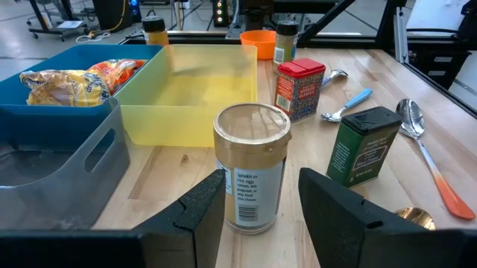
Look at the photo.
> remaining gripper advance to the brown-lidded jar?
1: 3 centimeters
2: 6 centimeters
2
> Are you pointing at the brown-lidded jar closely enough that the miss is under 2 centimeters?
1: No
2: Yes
1
